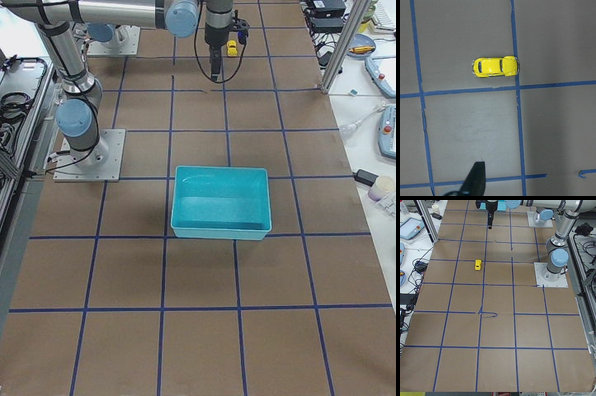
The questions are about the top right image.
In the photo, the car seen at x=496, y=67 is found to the left of the gripper.
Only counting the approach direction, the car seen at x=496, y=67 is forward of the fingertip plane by 29.5 centimeters.
